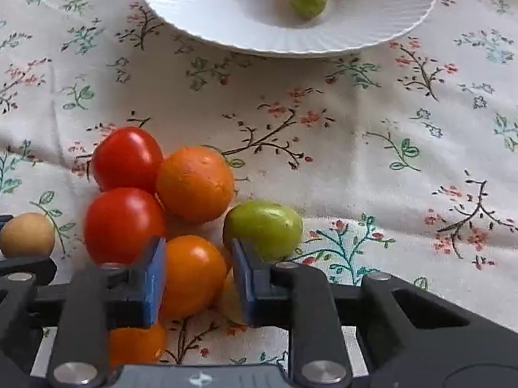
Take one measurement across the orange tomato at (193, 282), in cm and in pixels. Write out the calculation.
True span ≈ 3.3 cm
Endpoints: (191, 315), (198, 237)
Apparent span = √((198 - 191)² + (315 - 237)²) = 78 px
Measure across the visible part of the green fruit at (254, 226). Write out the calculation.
True span ≈ 3.4 cm
Endpoints: (225, 217), (300, 241)
Apparent span = √((300 - 225)² + (241 - 217)²) = 79 px
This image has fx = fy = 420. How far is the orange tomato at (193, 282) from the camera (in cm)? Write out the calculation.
Depth = focal length × true span / apparent span = 420 × 3.3 / 78 = 17.8 cm
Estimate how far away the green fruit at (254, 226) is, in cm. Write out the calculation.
Depth = focal length × true span / apparent span = 420 × 3.4 / 79 = 18.1 cm
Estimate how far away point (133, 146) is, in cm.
20.6
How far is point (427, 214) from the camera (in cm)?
18.4
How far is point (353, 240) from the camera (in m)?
0.182
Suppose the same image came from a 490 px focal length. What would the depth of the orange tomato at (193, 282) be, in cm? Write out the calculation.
Depth = focal length × true span / apparent span = 490 × 3.3 / 78 = 20.7 cm
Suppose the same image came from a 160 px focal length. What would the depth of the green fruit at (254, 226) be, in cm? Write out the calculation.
Depth = focal length × true span / apparent span = 160 × 3.4 / 79 = 6.9 cm
